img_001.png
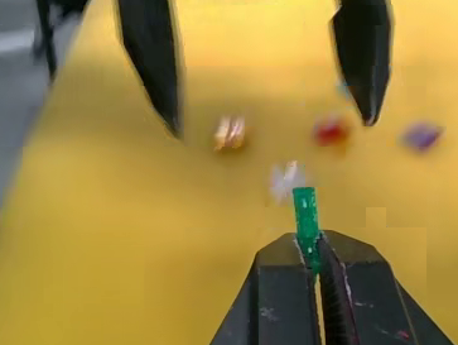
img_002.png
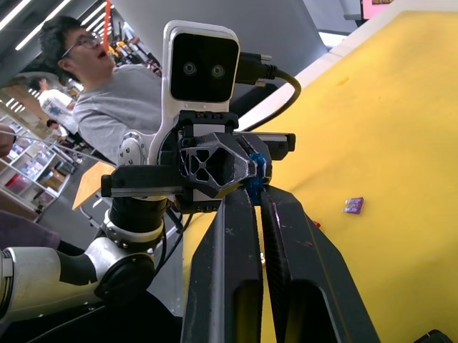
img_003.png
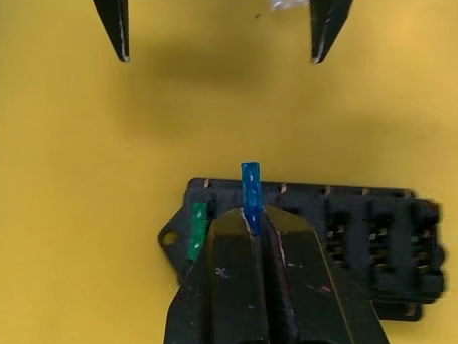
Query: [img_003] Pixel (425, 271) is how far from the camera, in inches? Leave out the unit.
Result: 5
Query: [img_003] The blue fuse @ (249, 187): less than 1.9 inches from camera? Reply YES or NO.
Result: NO
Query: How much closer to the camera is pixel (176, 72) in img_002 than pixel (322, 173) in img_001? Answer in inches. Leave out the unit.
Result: 4
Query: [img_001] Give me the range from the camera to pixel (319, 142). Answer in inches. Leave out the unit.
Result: 11
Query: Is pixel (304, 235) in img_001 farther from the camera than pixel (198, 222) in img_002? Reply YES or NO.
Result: NO
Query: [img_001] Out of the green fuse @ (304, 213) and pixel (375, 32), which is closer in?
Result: green fuse @ (304, 213)
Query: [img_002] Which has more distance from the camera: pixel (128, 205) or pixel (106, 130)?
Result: pixel (106, 130)
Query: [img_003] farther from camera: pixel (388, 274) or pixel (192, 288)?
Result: pixel (388, 274)
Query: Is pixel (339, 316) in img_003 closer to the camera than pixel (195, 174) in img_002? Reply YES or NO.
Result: YES
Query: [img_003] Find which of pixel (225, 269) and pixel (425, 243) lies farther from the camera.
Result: pixel (425, 243)
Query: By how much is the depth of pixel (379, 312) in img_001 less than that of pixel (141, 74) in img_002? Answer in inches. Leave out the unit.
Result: 37
